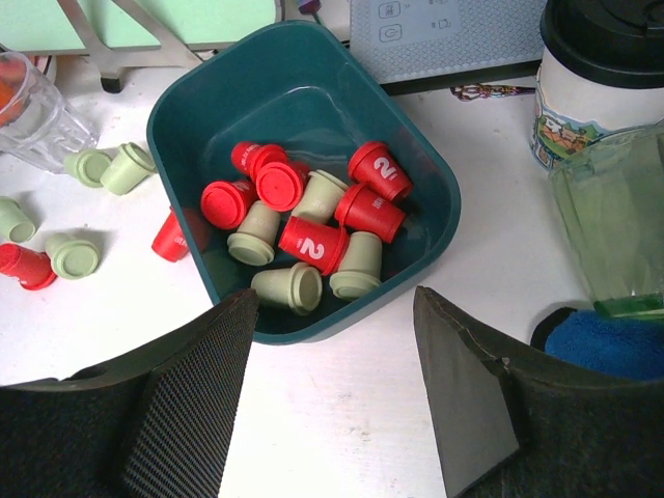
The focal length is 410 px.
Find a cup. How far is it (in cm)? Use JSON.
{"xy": [294, 287], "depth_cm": 27.1}
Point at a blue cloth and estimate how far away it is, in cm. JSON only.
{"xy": [614, 347], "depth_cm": 23.3}
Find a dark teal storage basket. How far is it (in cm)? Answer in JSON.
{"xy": [286, 87], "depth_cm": 37.1}
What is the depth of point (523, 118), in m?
0.315
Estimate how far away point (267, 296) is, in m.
0.283
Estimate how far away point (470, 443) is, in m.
0.089
